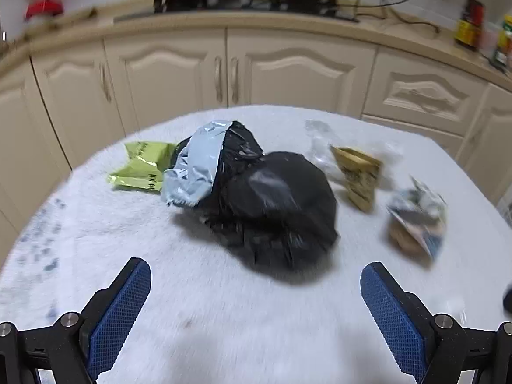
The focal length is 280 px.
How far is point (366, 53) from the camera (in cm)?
61.2
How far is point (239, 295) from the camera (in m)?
0.174
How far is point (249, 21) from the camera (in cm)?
60.3
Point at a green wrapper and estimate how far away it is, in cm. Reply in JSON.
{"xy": [142, 171], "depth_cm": 24.6}
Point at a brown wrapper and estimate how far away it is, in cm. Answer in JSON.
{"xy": [358, 171], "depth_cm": 22.0}
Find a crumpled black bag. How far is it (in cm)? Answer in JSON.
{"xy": [275, 209], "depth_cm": 16.3}
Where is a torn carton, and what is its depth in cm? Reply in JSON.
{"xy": [417, 220], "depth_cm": 18.3}
